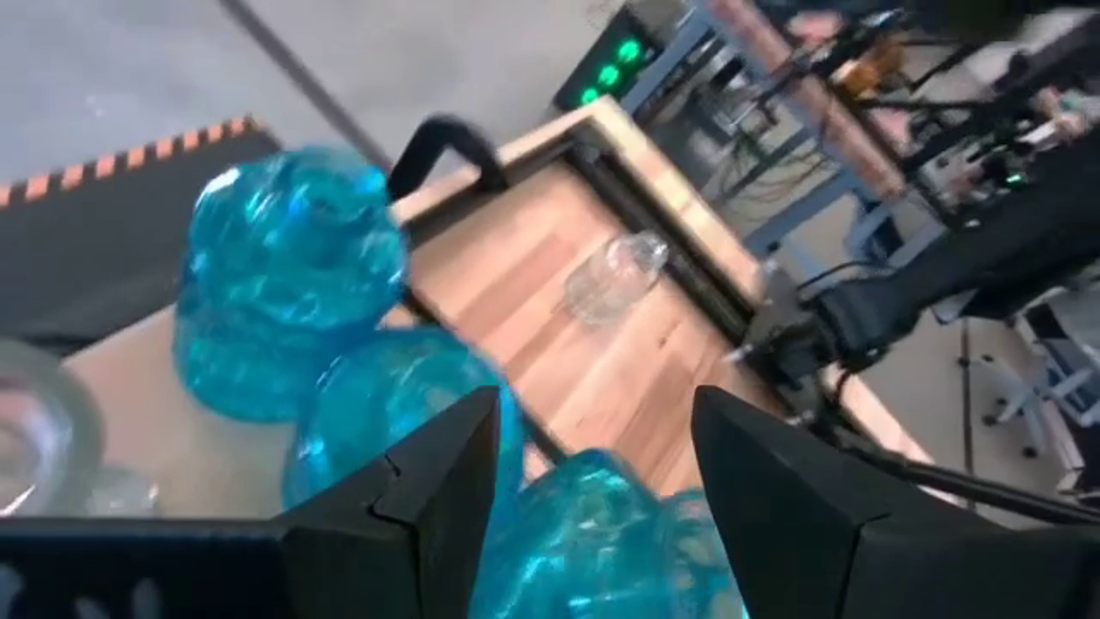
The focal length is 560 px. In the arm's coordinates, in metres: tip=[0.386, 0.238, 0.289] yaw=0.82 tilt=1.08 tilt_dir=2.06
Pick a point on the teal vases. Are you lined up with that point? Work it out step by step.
Teal vases: pixel (282, 274)
Going straight down, the gripper lands at: (302, 616)
Gap right in the image ~ -0.064 m
Gap up in the image ~ 0.052 m
Image right, in the arm's axes = (cos(yaw), sin(yaw)) = (cos(0.82), sin(0.82)) = (0.682, 0.731)
Image up, in the arm's axes = (-sin(yaw), cos(yaw)) = (-0.731, 0.682)
Move = gap right * image right + gap up * image up = -0.064 * (0.682, 0.731) + 0.052 * (-0.731, 0.682) = (-0.082, -0.011) m
New position = tip + move = (0.386, 0.238) + (-0.082, -0.011) = (0.304, 0.227) m
Distance to move = sqrt((-0.082)**2 + (-0.011)**2) = 0.083 m
Lined up (within 0.02 m)? 0.083 >= 0.02, so no
